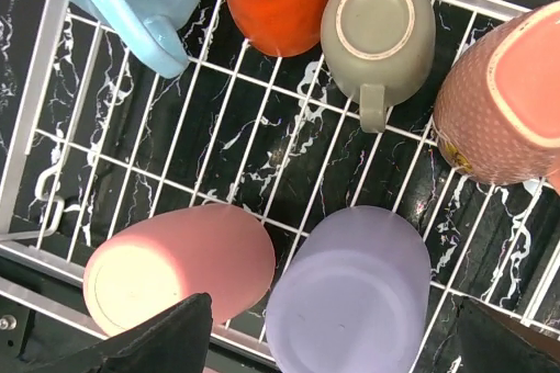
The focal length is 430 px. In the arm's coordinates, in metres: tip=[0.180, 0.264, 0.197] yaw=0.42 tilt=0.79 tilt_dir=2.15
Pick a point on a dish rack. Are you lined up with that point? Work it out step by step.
Dish rack: pixel (54, 237)
Spot straight below the gripper: (339, 298)
Gap right in the picture ≈ -0.273 m
Gap up in the picture ≈ 0.014 m
Picture right, in the arm's axes = (cos(yaw), sin(yaw)) = (cos(0.42), sin(0.42)) = (0.913, 0.408)
Picture up, in the arm's axes = (-sin(yaw), cos(yaw)) = (-0.408, 0.913)
Move = gap right × picture right + gap up × picture up = -0.273 × (0.913, 0.408) + 0.014 × (-0.408, 0.913) = (-0.255, -0.099) m
Target = tip + move = (0.180, 0.264) + (-0.255, -0.099) = (-0.075, 0.165) m
Length of the move = √((-0.255)² + (-0.099)²) = 0.274 m
Lined up (within 0.02 m)? 0.274 ≥ 0.02, so no
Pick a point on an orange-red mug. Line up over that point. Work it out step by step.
Orange-red mug: pixel (279, 17)
Spot straight below the gripper: (339, 298)
Gap right in the picture ≈ -0.044 m
Gap up in the picture ≈ 0.140 m
Picture right, in the arm's axes = (cos(yaw), sin(yaw)) = (cos(0.42), sin(0.42)) = (0.913, 0.408)
Picture up, in the arm's axes = (-sin(yaw), cos(yaw)) = (-0.408, 0.913)
Move = gap right × picture right + gap up × picture up = -0.044 × (0.913, 0.408) + 0.140 × (-0.408, 0.913) = (-0.097, 0.110) m
Target = tip + move = (0.180, 0.264) + (-0.097, 0.110) = (0.083, 0.374) m
Length of the move = √((-0.097)² + 0.110²) = 0.147 m
Lined up before the move (within 0.02 m)? 0.147 ≥ 0.02, so no
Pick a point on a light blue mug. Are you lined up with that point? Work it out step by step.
Light blue mug: pixel (123, 11)
Spot straight below the gripper: (339, 298)
Gap right in the picture ≈ -0.118 m
Gap up in the picture ≈ 0.138 m
Picture right, in the arm's axes = (cos(yaw), sin(yaw)) = (cos(0.42), sin(0.42)) = (0.913, 0.408)
Picture up, in the arm's axes = (-sin(yaw), cos(yaw)) = (-0.408, 0.913)
Move = gap right × picture right + gap up × picture up = -0.118 × (0.913, 0.408) + 0.138 × (-0.408, 0.913) = (-0.164, 0.078) m
Target = tip + move = (0.180, 0.264) + (-0.164, 0.078) = (0.016, 0.342) m
Length of the move = √((-0.164)² + 0.078²) = 0.182 m
Lined up (within 0.02 m)? 0.182 ≥ 0.02, so no
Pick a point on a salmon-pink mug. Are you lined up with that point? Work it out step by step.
Salmon-pink mug: pixel (213, 248)
Spot straight below the gripper: (339, 298)
Gap right in the picture ≈ -0.072 m
Gap up in the picture ≈ 0.016 m
Picture right, in the arm's axes = (cos(yaw), sin(yaw)) = (cos(0.42), sin(0.42)) = (0.913, 0.408)
Picture up, in the arm's axes = (-sin(yaw), cos(yaw)) = (-0.408, 0.913)
Move = gap right × picture right + gap up × picture up = -0.072 × (0.913, 0.408) + 0.016 × (-0.408, 0.913) = (-0.072, -0.015) m
Target = tip + move = (0.180, 0.264) + (-0.072, -0.015) = (0.108, 0.249) m
Length of the move = √((-0.072)² + (-0.015)²) = 0.074 m
Lined up (within 0.02 m)? 0.074 ≥ 0.02, so no
